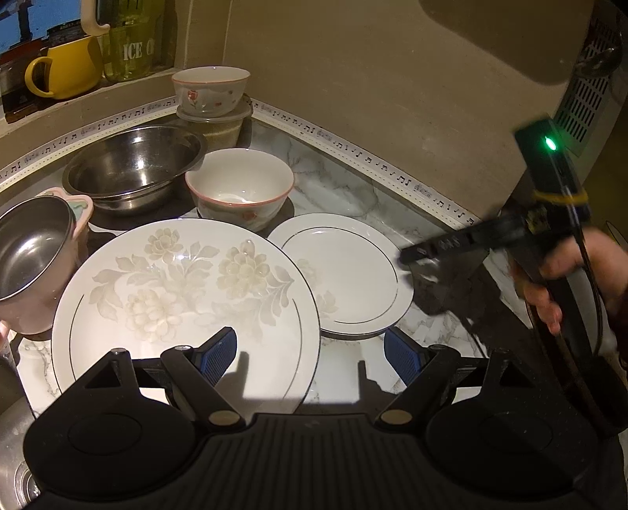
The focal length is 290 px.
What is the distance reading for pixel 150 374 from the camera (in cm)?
8.4

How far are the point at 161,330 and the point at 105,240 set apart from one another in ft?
0.490

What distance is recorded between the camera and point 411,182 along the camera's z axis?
13.66 inches

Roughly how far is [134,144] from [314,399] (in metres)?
0.406

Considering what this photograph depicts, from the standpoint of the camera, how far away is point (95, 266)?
0.668ft

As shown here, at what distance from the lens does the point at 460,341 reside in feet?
0.912

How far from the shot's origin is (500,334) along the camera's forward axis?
29.6 centimetres

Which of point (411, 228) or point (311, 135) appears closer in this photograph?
point (411, 228)

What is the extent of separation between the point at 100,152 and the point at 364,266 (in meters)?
0.386

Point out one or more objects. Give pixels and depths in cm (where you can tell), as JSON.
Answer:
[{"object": "marble counter", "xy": [344, 184], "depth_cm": 39.6}, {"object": "steel cup", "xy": [32, 250]}, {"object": "floral plate", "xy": [184, 298], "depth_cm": 23.4}, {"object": "smaller plate", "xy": [344, 270], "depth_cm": 30.8}, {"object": "yellow mug", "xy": [64, 66]}, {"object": "steel bowl", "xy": [134, 169], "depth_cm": 35.2}]

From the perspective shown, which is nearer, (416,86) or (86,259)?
(86,259)

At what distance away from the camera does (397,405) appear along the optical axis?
0.214 ft

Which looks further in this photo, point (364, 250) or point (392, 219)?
point (392, 219)

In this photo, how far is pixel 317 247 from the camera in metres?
0.322

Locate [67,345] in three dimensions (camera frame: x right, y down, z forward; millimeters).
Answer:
(-183, 64, 158)

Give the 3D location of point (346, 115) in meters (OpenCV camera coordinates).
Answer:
(0.048, -0.192, 0.353)

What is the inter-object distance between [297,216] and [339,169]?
107mm

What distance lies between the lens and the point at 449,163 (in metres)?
0.304
